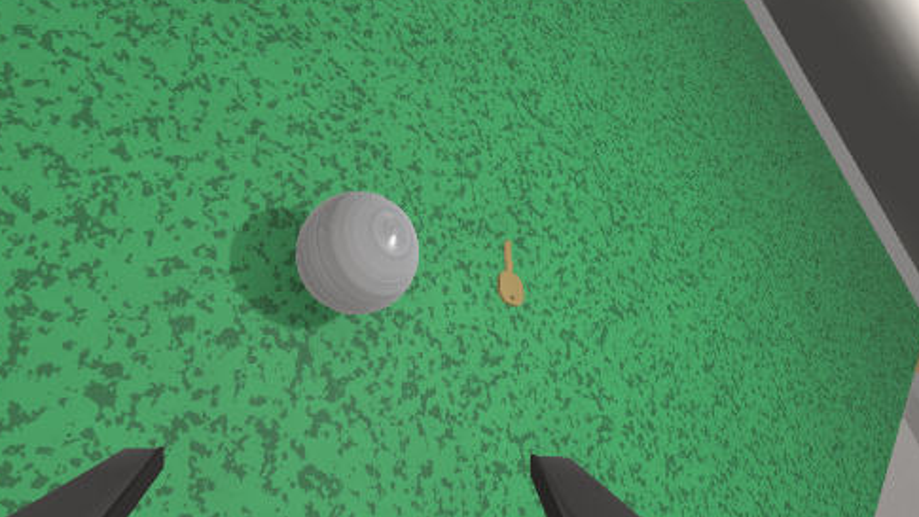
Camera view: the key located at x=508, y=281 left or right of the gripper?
right
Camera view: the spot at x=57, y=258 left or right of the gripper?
left
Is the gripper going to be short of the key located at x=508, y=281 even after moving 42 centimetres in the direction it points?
no
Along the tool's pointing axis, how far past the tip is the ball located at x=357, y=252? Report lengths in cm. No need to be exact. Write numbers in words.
nineteen centimetres
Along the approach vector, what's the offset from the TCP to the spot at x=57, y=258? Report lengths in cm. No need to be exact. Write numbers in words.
fifteen centimetres
